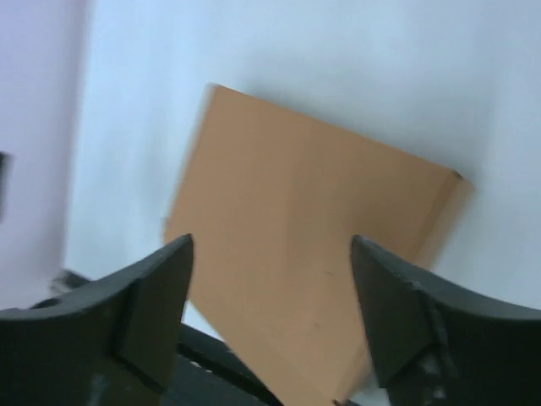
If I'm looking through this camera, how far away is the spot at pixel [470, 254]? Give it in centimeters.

23.5 cm or so.

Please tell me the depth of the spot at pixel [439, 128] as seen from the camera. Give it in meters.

Roughly 0.251 m.

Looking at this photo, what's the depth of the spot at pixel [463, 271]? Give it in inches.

About 9.3 in.

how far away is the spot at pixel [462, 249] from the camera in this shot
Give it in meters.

Looks like 0.238 m.

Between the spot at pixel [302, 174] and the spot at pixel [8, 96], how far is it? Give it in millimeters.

Best guess: 661 mm.

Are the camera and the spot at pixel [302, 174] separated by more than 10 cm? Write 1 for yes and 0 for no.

1

